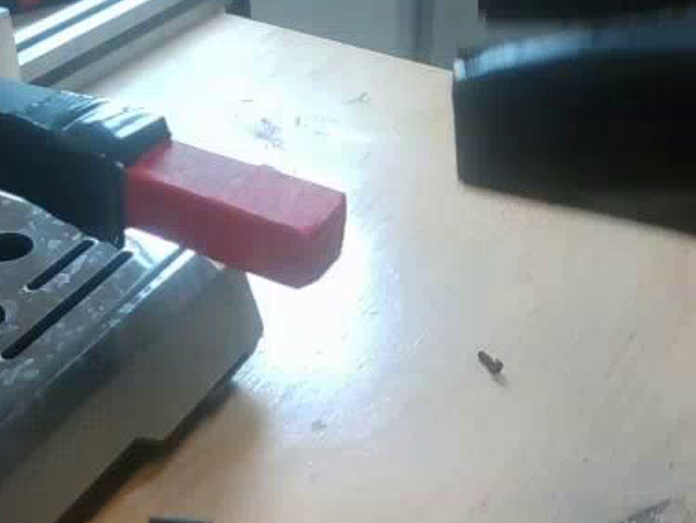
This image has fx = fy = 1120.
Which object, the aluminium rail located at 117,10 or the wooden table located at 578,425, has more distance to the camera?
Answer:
The aluminium rail.
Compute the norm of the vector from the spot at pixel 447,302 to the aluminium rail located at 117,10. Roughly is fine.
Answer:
31 cm.
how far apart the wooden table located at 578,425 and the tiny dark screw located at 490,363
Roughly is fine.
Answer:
5 cm.
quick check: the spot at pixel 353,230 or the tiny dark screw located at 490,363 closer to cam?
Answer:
The tiny dark screw located at 490,363.
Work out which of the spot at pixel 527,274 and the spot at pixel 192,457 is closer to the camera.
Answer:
The spot at pixel 192,457.
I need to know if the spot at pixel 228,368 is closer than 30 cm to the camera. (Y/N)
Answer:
N.
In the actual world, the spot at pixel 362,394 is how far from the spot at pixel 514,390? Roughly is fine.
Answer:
6 cm.
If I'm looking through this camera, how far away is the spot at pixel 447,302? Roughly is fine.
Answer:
48 cm.
